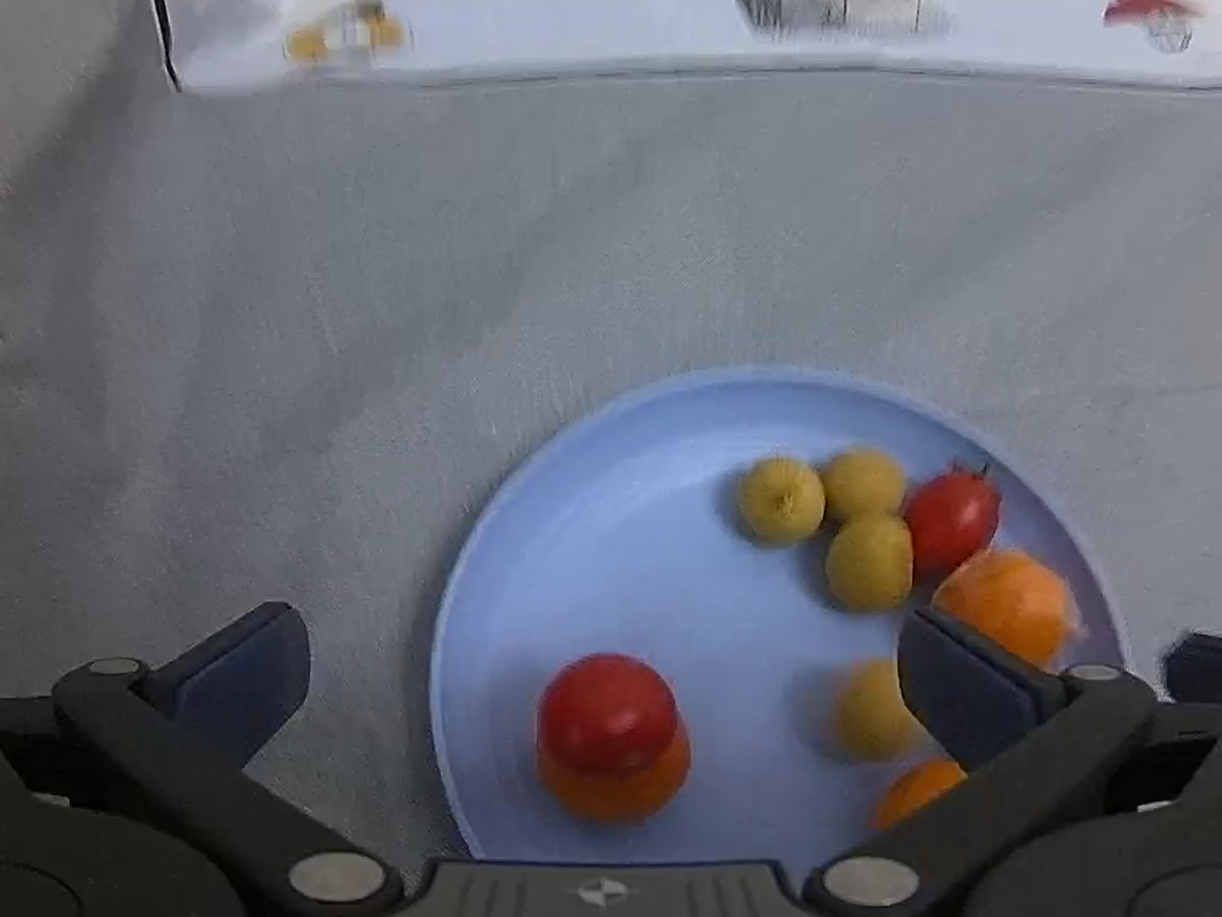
If the image were flipped left-to-right, on which side of the orange at (999,594) would the red tomato at (606,716) be, left or right?
A) left
B) right
B
If the red tomato at (606,716) is nudged a bit to the left in the camera view, does the horizontal gap between it and the orange at (999,594) shrink?
A) yes
B) no
B
